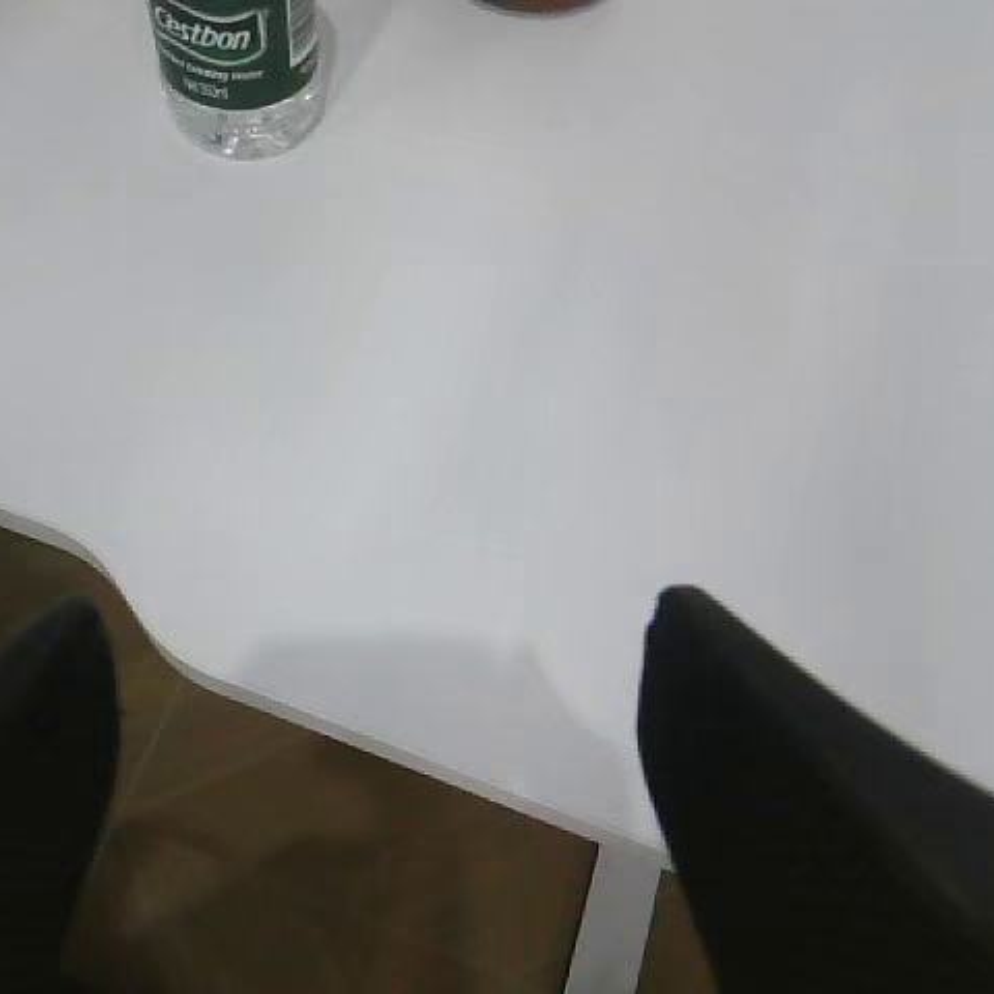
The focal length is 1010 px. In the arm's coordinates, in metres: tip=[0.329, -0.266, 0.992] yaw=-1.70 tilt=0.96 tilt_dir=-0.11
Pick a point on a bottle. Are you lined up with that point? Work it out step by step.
Bottle: at (237, 63)
Spot straight below the gripper: (399, 876)
Gap right in the picture ~ -0.046 m
Gap up in the picture ~ 0.233 m
Picture right, in the arm's axes = (cos(yaw), sin(yaw)) = (cos(-1.70), sin(-1.70)) = (-0.129, -0.992)
Picture up, in the arm's axes = (-sin(yaw), cos(yaw)) = (0.992, -0.129)
Move = gap right * picture right + gap up * picture up = -0.046 * (-0.129, -0.992) + 0.233 * (0.992, -0.129) = (0.237, 0.016) m
New position = tip + move = (0.329, -0.266) + (0.237, 0.016) = (0.566, -0.250) m
Distance to move = sqrt(0.237**2 + 0.016**2) = 0.238 m
Lined up (within 0.02 m)? 0.238 >= 0.02, so no
